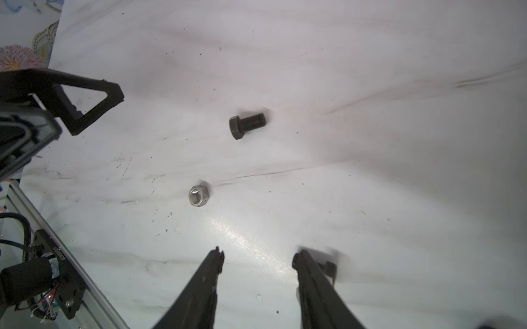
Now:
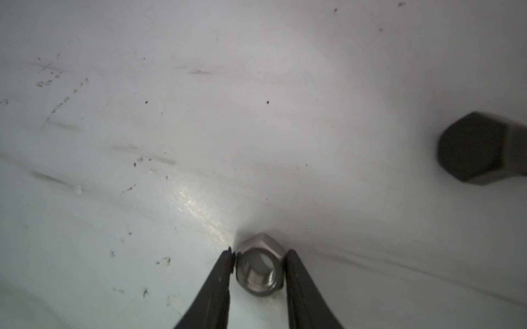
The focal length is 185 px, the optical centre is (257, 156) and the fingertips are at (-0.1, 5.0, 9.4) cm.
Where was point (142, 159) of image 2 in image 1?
[154, 178]
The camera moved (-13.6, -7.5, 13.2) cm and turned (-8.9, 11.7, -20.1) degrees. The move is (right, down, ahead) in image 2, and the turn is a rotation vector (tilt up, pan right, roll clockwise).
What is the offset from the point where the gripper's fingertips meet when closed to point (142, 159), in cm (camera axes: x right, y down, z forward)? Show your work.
In image 1: (154, 178)
Lens distortion: small
Without the rotation = (154, 178) rotated by (8.9, -11.7, 20.1) degrees = (100, 101)
Disparity in y = 101 - 159 = -58 px
Pixels from centre = 101 - 156 = -55 px
Depth = (focal length · move down - pixels from centre · move ahead) / disparity = (185 · (-7.5) - (-55) · 13.2) / (-58) = (-1387.5 - (-726)) / (-58) = -661.5 / (-58) = 11.4 cm
Right of the camera = (x - centre x) · depth / focal length = (142 - 257) · 11.4 / 185 = -7.1 cm
Down from the camera = (y - centre y) · depth / focal length = (159 - 156) · 11.4 / 185 = 0.2 cm
Offset = (right, down, depth) - fingertips = (-7.1, 0.2, 11.4) - (-0.1, 5.0, 9.4) = (-7.0, -4.8, 2.0) cm
Would the fingertips close on that exact spot? no
